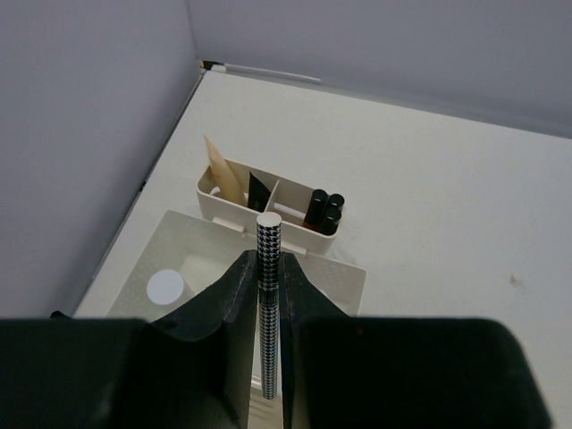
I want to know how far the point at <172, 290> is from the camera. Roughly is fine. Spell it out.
twenty-seven centimetres
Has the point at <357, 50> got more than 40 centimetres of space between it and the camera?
yes
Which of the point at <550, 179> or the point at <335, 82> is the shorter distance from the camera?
the point at <550, 179>
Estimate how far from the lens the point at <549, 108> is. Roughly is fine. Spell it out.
fifty-two centimetres
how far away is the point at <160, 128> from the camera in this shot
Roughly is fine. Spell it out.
fifty-three centimetres
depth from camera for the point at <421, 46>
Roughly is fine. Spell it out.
forty-nine centimetres
